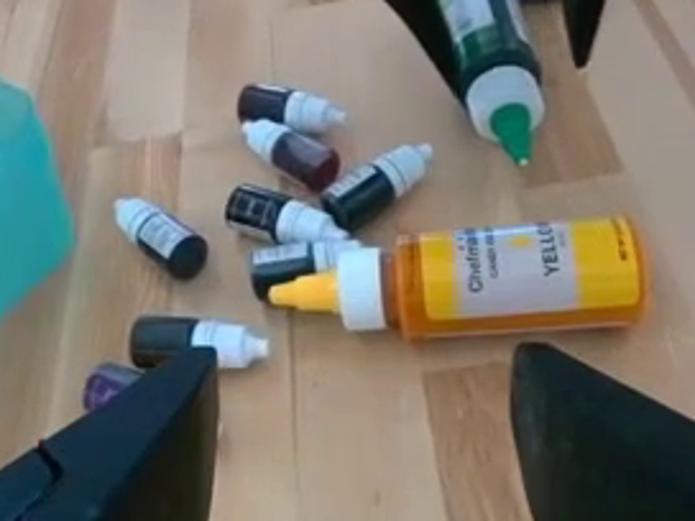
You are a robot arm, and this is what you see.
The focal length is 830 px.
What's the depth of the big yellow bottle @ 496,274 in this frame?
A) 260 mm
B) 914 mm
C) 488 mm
A

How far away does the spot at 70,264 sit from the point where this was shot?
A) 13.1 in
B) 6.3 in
A

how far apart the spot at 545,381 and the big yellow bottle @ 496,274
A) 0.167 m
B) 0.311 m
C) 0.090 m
A

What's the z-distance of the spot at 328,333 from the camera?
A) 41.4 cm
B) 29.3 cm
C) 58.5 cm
B

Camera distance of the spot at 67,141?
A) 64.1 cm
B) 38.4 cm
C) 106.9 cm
B

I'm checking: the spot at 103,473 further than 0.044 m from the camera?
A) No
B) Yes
B

